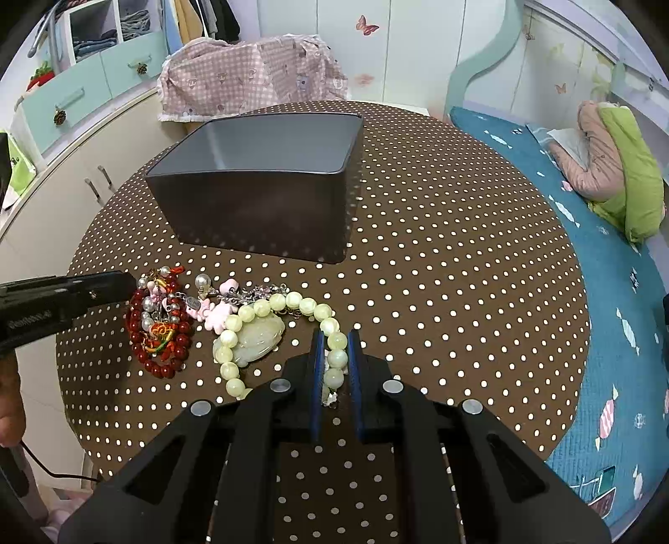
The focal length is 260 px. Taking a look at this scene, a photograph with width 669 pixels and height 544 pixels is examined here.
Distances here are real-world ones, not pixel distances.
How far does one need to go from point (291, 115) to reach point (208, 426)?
208 mm

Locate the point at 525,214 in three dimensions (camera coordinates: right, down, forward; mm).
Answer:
(194, -59, 204)

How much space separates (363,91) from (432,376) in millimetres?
1603

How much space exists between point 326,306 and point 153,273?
125 millimetres

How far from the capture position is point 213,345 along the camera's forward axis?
0.423 feet

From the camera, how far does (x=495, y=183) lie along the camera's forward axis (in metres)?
0.233

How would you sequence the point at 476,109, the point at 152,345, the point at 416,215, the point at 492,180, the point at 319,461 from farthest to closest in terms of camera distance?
1. the point at 476,109
2. the point at 492,180
3. the point at 416,215
4. the point at 152,345
5. the point at 319,461

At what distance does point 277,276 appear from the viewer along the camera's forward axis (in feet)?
0.549

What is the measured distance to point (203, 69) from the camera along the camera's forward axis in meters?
0.657

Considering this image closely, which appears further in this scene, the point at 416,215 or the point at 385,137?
the point at 385,137

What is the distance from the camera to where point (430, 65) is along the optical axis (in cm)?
102.1

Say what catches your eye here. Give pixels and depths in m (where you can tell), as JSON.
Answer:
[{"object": "grey box", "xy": [259, 218], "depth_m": 0.150}, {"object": "pale bead bracelet", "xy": [330, 322]}, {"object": "charms", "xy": [218, 310], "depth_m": 0.141}, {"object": "dotted table", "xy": [439, 251], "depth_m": 0.177}]

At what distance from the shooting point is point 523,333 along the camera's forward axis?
5.27 inches

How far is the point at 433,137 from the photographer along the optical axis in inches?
11.59

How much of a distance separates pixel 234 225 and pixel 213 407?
12.3 centimetres

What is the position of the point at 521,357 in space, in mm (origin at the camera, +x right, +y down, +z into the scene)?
(118, 54, 124)

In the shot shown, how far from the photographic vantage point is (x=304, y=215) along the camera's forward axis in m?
0.141
